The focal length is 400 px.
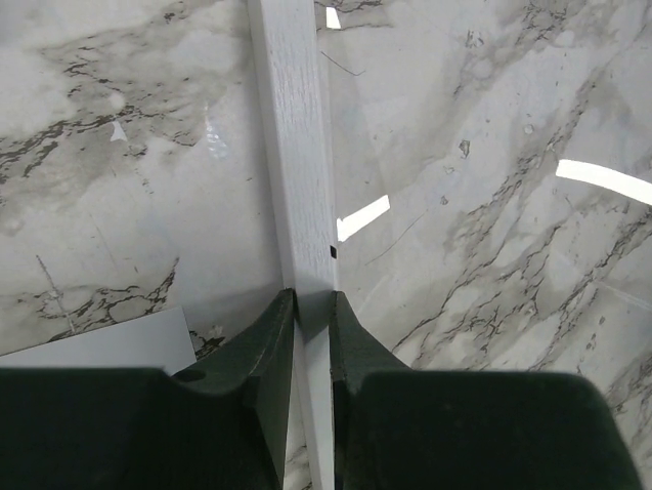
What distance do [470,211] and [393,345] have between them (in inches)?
2.87

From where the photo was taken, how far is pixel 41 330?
12.5 cm

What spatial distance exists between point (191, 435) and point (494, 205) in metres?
0.183

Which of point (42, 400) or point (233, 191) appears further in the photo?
point (233, 191)

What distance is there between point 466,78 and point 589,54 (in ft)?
0.270

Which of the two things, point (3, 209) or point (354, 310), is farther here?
point (354, 310)

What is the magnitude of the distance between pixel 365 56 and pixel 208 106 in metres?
0.063

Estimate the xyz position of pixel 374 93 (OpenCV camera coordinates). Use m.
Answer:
(0.019, -0.059, 0.157)

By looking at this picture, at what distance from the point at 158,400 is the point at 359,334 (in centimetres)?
6.8

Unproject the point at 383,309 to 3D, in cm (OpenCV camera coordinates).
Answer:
(2.6, 2.9, 17.9)

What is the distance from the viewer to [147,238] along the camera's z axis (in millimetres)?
133

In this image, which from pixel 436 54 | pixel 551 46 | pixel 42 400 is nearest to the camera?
pixel 42 400

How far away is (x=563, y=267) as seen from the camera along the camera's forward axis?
0.746 ft

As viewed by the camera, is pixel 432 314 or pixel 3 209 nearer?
pixel 3 209

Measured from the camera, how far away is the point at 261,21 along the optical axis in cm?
13.1

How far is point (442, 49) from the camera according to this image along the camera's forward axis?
165 millimetres

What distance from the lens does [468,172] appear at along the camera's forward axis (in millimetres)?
184

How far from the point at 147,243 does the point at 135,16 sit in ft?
0.226

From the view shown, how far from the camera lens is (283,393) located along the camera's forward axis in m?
0.105

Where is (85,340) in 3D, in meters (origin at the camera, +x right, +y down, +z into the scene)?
(-0.079, 0.031, 0.130)

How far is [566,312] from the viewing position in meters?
0.238

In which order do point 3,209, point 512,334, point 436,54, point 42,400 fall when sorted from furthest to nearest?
point 512,334
point 436,54
point 3,209
point 42,400

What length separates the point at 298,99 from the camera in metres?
0.138
